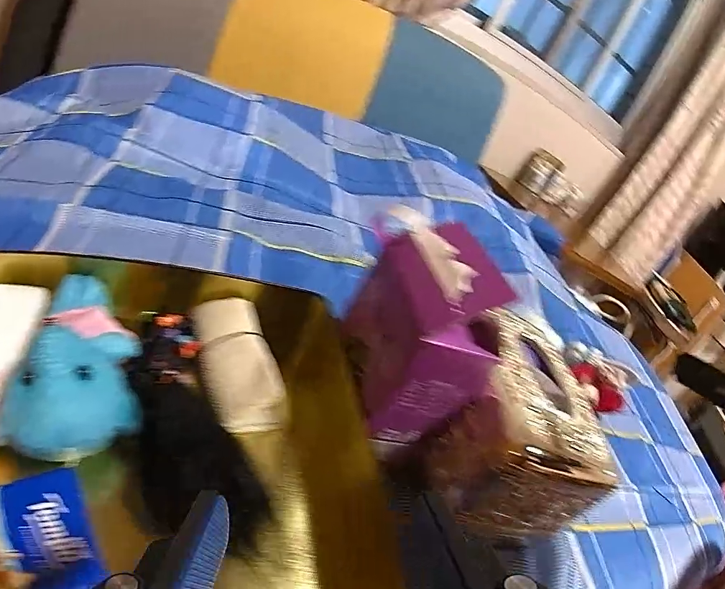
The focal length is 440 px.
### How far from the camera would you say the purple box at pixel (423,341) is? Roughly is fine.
I'd estimate 23 cm.

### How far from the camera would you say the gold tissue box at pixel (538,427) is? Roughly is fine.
I'd estimate 24 cm.

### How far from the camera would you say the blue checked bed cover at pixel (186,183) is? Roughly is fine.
I'd estimate 52 cm.

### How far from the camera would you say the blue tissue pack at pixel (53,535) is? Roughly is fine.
I'd estimate 14 cm.

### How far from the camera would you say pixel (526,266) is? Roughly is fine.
I'd estimate 75 cm.

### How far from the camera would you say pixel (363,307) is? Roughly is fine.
I'd estimate 30 cm.

